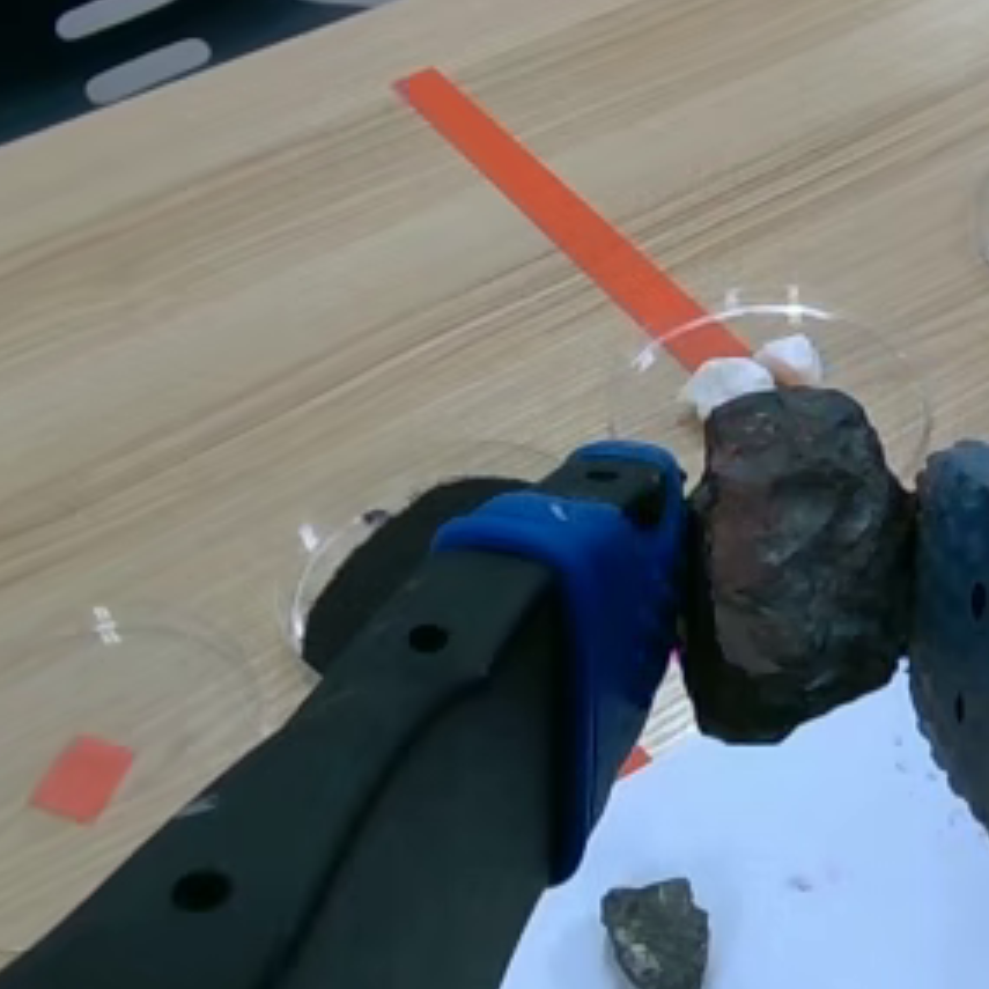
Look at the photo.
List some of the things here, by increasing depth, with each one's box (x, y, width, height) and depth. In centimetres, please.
red tape strip: [31, 736, 104, 90]; 32.5 cm
white stone: [680, 357, 97, 63]; 38.5 cm
clear glass dish: [607, 302, 323, 180]; 40.2 cm
red tape strip: [396, 69, 354, 302]; 46.1 cm

